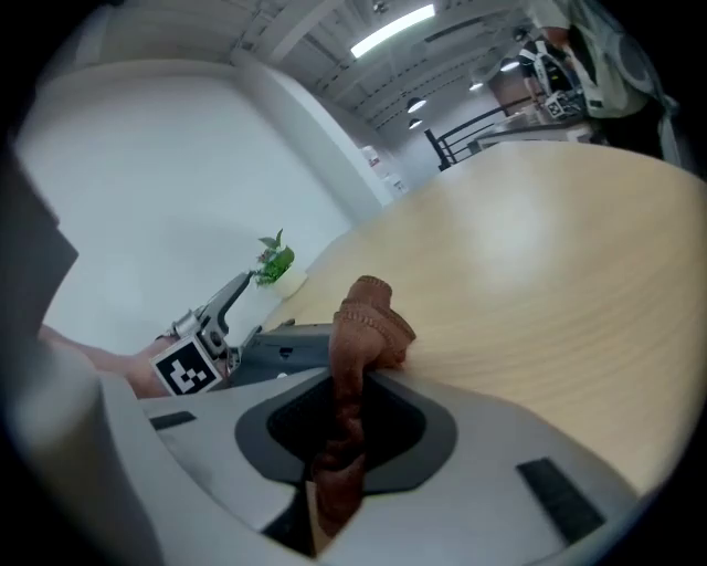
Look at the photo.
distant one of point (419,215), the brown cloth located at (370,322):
Point (419,215)
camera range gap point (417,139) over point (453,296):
380.3 cm
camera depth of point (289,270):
56.3 cm
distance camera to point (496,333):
8.9 cm
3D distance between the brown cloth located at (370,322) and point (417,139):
610.0 cm
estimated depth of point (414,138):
394.7 cm
